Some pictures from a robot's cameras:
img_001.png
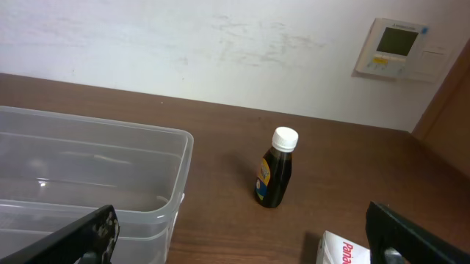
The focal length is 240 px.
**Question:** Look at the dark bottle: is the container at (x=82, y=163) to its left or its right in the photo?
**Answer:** left

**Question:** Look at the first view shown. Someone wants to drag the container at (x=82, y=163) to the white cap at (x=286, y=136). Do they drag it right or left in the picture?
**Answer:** right

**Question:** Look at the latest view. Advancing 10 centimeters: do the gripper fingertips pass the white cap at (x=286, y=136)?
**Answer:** no

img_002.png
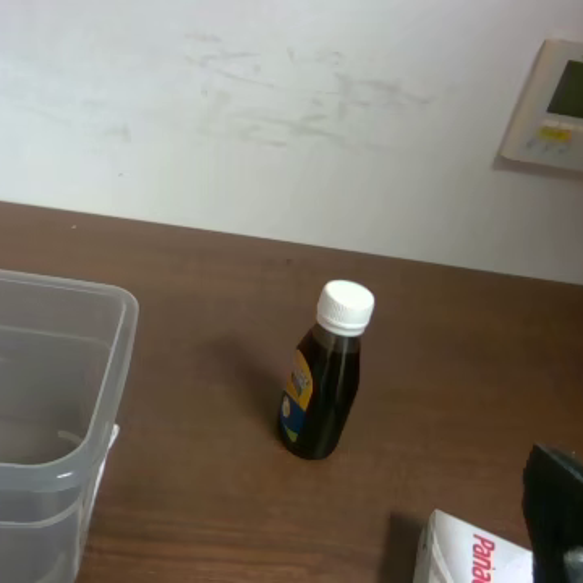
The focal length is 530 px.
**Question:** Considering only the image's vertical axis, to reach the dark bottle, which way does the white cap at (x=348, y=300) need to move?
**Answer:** down

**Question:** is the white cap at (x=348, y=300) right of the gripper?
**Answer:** yes

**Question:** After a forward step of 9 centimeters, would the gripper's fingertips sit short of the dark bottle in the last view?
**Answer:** yes

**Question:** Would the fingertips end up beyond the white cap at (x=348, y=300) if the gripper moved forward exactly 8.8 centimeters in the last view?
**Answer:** no

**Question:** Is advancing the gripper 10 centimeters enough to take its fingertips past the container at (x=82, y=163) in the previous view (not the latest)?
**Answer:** no

